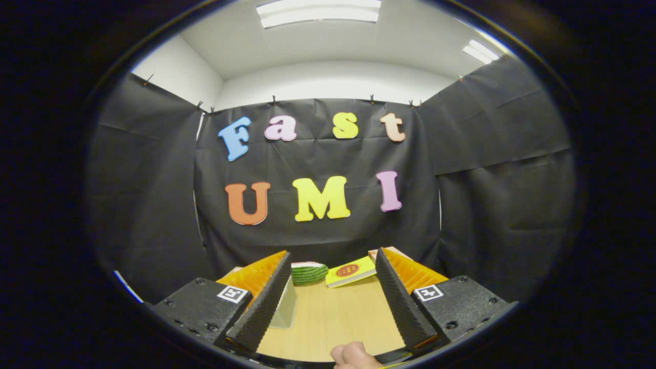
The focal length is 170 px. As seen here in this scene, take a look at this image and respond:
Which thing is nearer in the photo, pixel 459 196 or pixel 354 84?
pixel 459 196

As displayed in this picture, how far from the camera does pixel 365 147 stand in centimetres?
113.0

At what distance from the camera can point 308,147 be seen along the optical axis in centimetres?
108.9

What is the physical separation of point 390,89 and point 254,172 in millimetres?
1483

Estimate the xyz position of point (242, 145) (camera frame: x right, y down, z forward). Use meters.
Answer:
(-0.657, -0.343, 1.034)

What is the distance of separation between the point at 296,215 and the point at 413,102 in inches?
60.67

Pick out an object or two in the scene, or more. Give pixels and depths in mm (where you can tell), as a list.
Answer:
- wooden table [333,318]
- yellow book [351,271]: 745 mm

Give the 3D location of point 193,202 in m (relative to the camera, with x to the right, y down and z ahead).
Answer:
(-1.010, 0.130, 0.874)

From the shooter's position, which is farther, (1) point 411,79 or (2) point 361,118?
(1) point 411,79

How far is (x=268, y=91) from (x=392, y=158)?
4.183 ft

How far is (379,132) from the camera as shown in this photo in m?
1.157

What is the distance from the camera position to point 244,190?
1.007 m

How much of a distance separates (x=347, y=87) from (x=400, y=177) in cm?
101.1

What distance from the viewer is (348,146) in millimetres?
1118

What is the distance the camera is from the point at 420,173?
1.116m

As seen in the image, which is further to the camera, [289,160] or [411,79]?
[411,79]

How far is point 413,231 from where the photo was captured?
1.062 meters

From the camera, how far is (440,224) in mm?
1063
